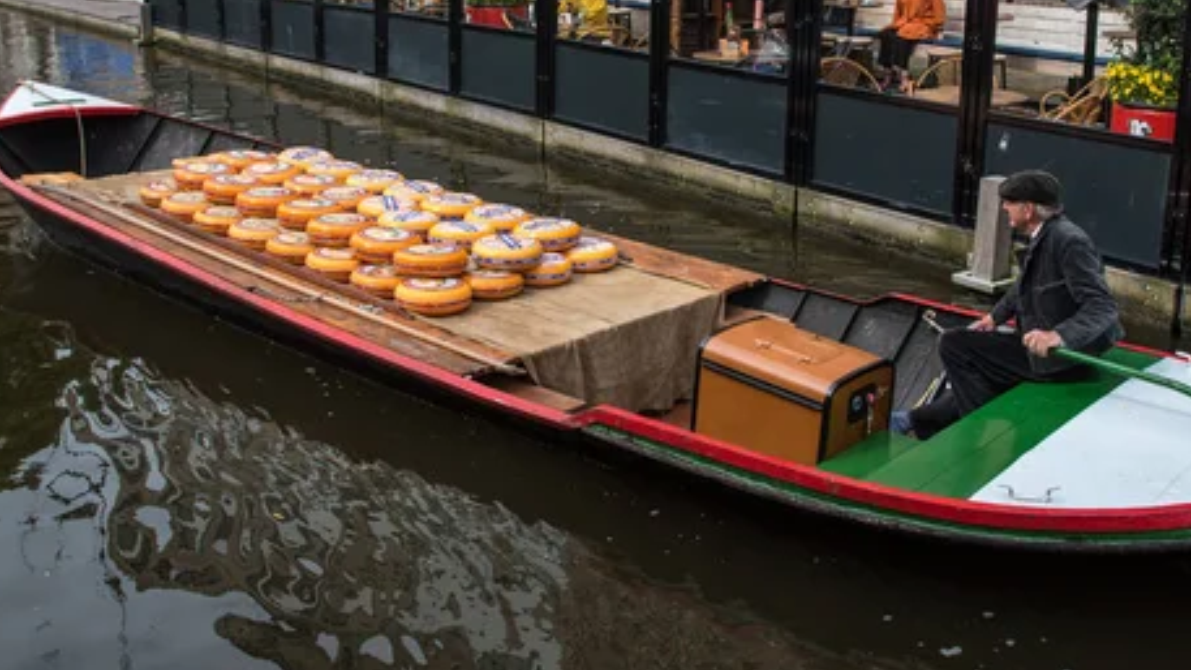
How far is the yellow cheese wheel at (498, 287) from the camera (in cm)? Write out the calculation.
Endpoints: (466, 281), (524, 282)
Physical size ≈ 34.6 cm
Size in the image = √((524 − 466)² + (282 − 281)²) = 58 px
Focal length ≈ 1470 px
Depth = focal length × physical size / size in the image = 1470 × 34.6 / 58 = 876.9 cm
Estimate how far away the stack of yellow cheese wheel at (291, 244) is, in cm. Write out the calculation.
Endpoints: (269, 237), (310, 251)
Physical size ≈ 28.8 cm
Size in the image = √((310 − 269)² + (251 − 237)²) = 43 px
Depth = focal length × physical size / size in the image = 1470 × 28.8 / 43 = 984.6 cm
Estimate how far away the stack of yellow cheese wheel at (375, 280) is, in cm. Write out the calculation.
Endpoints: (349, 280), (400, 280)
Physical size ≈ 31.3 cm
Size in the image = 400 − 349 = 51 px
Depth = focal length × physical size / size in the image = 1470 × 31.3 / 51 = 902.2 cm
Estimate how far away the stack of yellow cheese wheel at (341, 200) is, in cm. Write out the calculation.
Endpoints: (317, 195), (366, 196)
Physical size ≈ 34.7 cm
Size in the image = √((366 − 317)² + (196 − 195)²) = 49 px
Depth = focal length × physical size / size in the image = 1470 × 34.7 / 49 = 1041.0 cm
